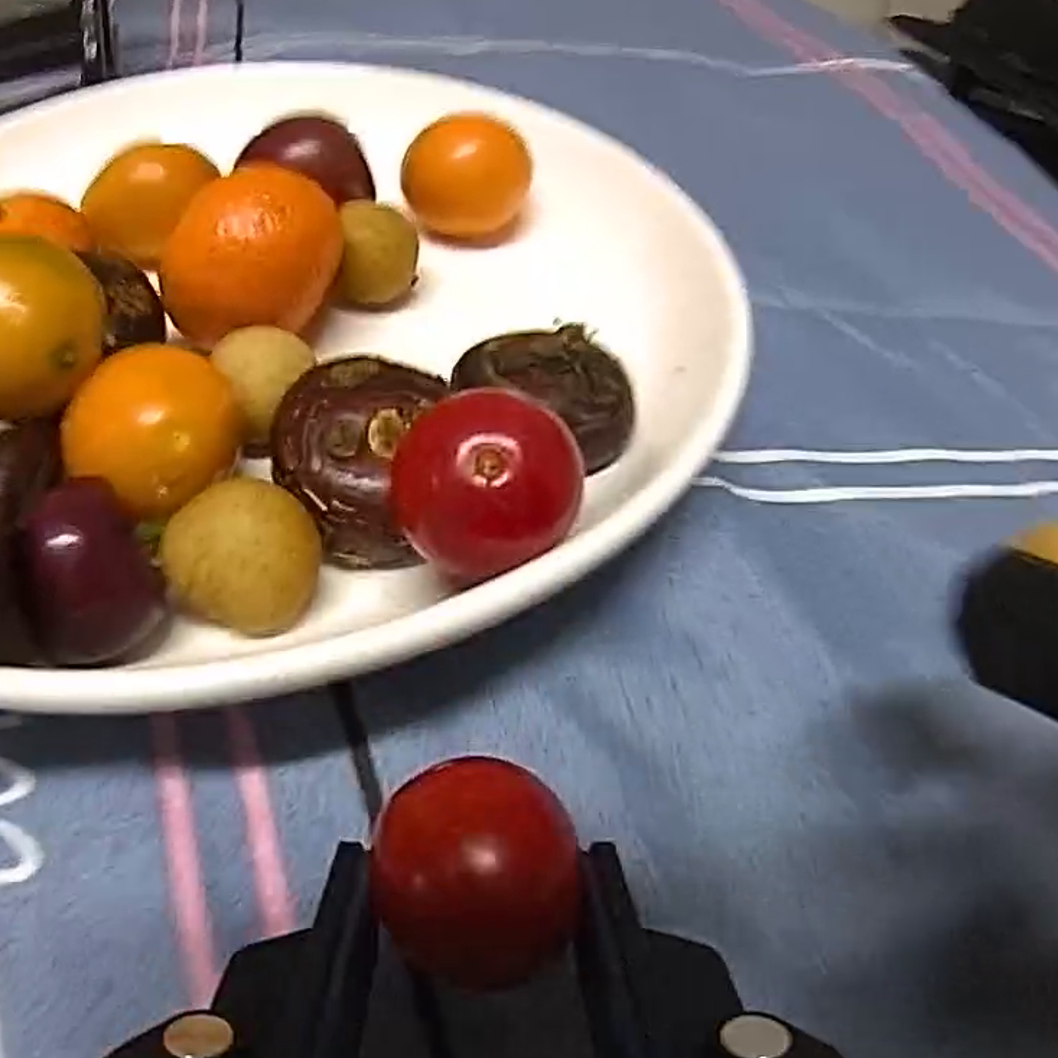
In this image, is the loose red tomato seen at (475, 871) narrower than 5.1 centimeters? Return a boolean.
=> True
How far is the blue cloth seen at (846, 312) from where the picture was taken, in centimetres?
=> 24.9
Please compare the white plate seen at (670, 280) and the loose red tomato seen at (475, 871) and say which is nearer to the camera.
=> loose red tomato
